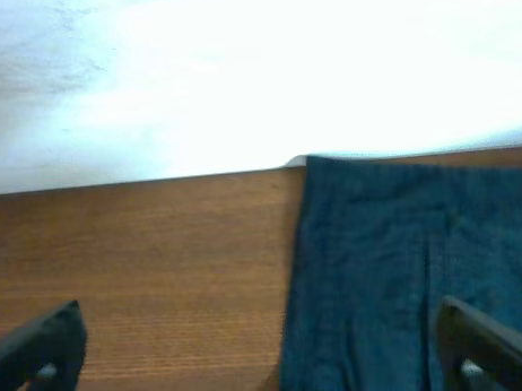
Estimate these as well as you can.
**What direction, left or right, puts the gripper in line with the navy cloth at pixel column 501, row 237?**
I'm going with right.

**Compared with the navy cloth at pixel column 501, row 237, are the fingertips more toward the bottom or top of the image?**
The fingertips are closer to the bottom edge than the navy cloth at pixel column 501, row 237.

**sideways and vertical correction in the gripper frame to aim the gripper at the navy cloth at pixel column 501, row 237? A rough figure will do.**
The gripper should go 18 centimeters right and 9 centimeters down.

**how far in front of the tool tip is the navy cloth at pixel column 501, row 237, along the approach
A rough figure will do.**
That'd be 16 centimeters.

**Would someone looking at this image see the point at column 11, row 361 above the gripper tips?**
No.

